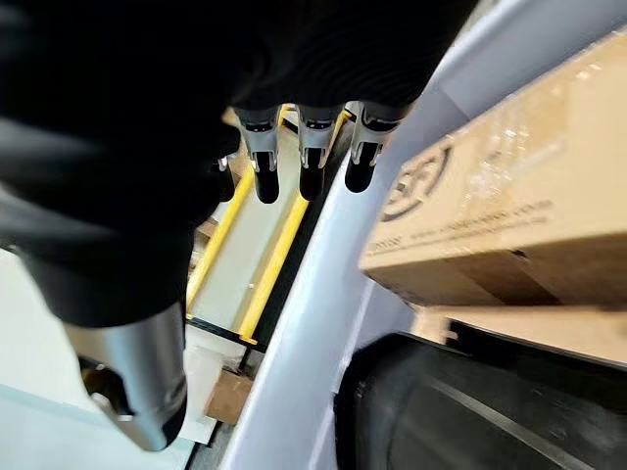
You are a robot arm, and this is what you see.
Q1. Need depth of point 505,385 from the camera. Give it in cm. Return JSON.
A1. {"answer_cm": 15.3}

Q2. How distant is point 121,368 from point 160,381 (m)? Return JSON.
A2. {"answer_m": 0.010}

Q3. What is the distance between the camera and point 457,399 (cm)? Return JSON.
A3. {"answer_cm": 16.8}

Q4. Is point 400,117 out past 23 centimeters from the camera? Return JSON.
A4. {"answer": false}

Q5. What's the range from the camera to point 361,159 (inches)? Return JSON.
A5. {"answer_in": 5.7}

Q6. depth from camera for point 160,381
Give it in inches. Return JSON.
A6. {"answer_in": 2.9}

